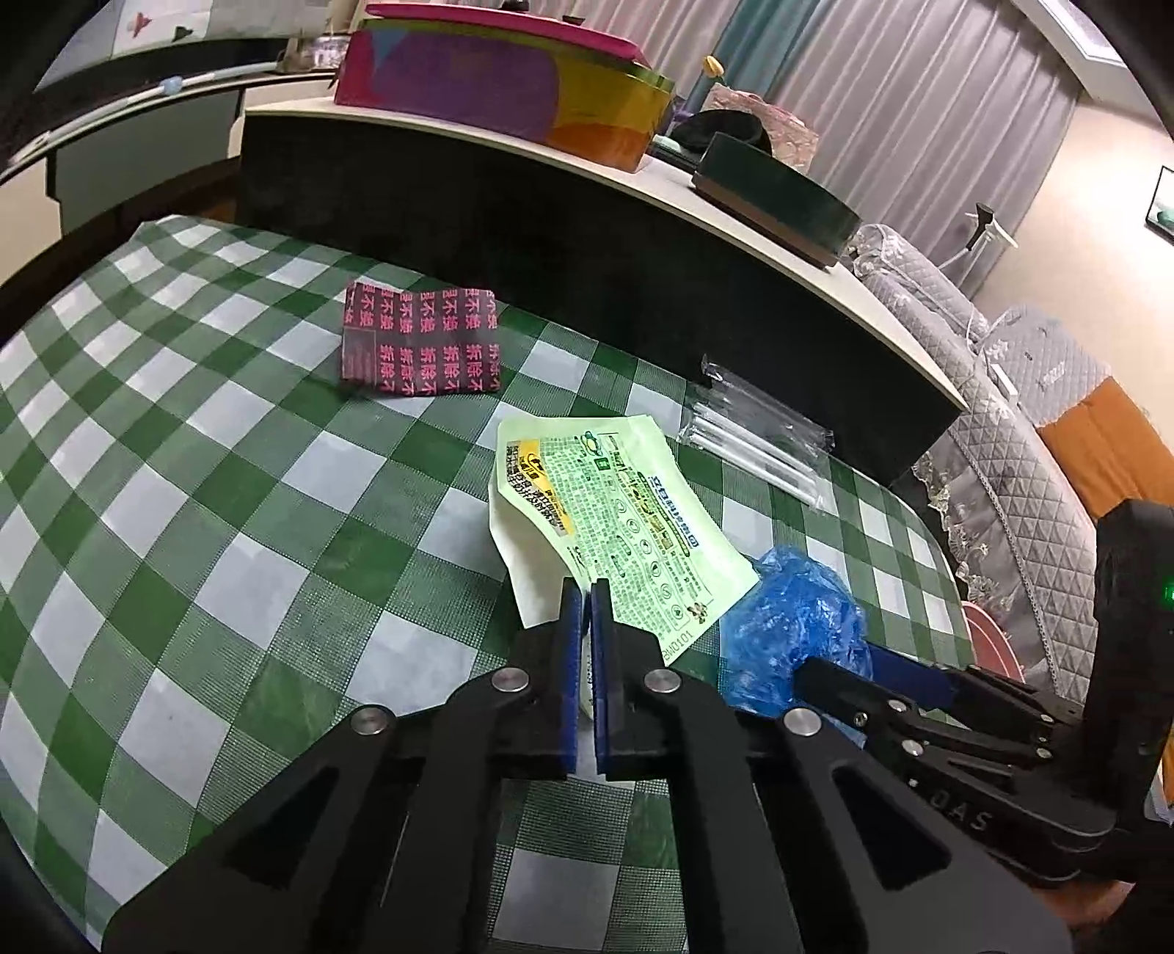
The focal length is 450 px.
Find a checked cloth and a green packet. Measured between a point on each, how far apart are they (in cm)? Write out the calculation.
Checked cloth: pixel (238, 551), depth ≈ 11.5 cm
Green packet: pixel (605, 492), depth ≈ 16.3 cm
Offset across the image ≈ 12.3 cm
Depth offset = 16.3 − 11.5 = 4.8 cm
Total distance = √(offset across the image² + depth offset²) = √(12.3² + 4.8²) = 13.2 cm
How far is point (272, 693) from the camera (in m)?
0.095
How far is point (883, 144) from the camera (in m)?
1.284
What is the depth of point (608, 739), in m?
0.067
